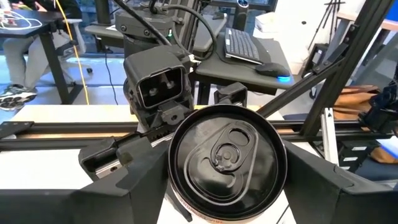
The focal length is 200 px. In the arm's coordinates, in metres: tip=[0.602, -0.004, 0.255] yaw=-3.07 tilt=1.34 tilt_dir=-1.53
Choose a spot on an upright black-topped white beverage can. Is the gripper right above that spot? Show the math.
Upright black-topped white beverage can: pixel (227, 162)
Where the gripper would land: (219, 149)
Offset right in the picture ≈ 0.001 m
Offset up in the picture ≈ -0.017 m
Picture right, in the arm's axes = (cos(yaw), sin(yaw)) = (cos(-3.07), sin(-3.07)) = (-0.997, -0.072)
Picture up, in the arm's axes = (-sin(yaw), cos(yaw)) = (0.072, -0.997)
Move = offset right × picture right + offset up × picture up = 0.001 × (-0.997, -0.072) + (-0.017) × (0.072, -0.997) = (-0.002, 0.017) m
Goal = tip + move = (0.602, -0.004) + (-0.002, 0.017) = (0.600, 0.013) m
Length of the move = √((-0.002)² + 0.017²) = 0.017 m
Lined up (within 0.02 m)? 0.017 < 0.02, so yes
